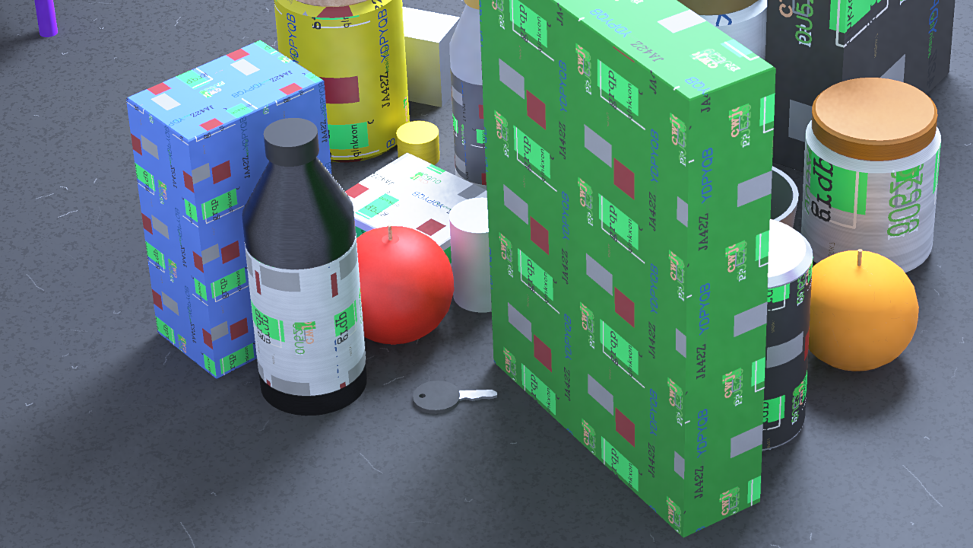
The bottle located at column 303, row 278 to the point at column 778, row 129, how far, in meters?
0.39

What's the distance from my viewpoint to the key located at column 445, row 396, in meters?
1.52

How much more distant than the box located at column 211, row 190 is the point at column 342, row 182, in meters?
0.24

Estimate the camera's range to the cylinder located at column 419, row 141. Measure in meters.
1.71

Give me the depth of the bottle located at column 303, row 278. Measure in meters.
1.45

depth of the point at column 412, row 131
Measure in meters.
1.72

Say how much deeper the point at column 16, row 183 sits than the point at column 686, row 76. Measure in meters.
0.46

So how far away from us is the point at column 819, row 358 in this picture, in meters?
1.52

